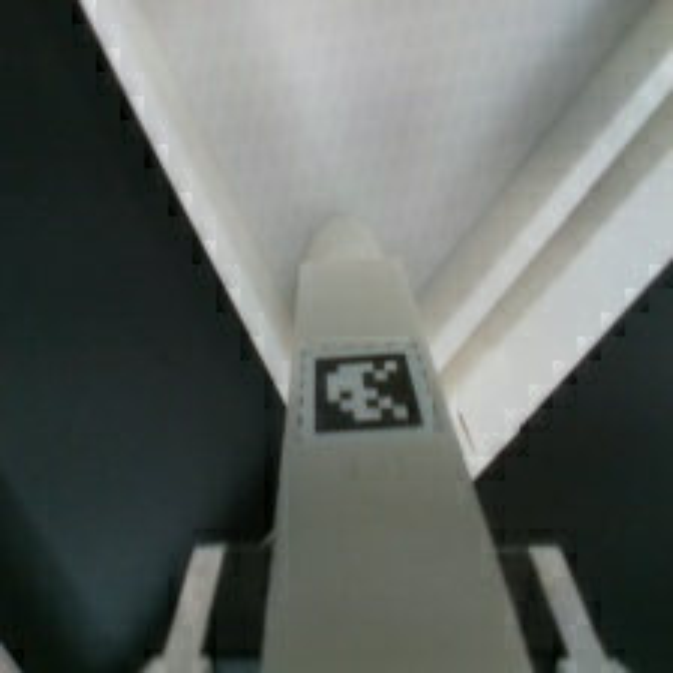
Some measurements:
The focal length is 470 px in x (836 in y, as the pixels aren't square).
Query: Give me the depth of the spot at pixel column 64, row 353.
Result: 0.178 m.
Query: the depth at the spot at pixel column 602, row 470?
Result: 0.206 m.
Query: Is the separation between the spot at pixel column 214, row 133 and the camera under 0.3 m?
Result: Yes.
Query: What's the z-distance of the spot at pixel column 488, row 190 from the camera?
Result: 0.177 m.
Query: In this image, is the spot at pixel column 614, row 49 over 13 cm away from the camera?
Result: Yes.
